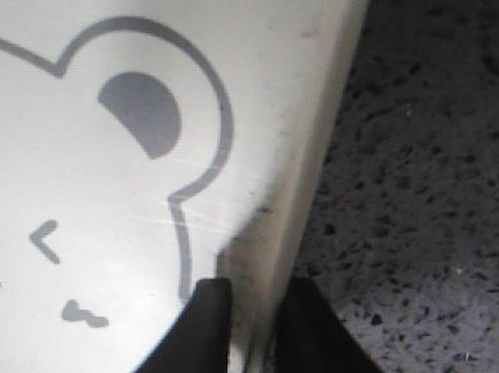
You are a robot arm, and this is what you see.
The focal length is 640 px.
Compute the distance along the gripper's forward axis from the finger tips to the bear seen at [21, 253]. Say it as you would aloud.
three centimetres
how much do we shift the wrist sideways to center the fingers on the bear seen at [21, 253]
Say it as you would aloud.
left by five centimetres
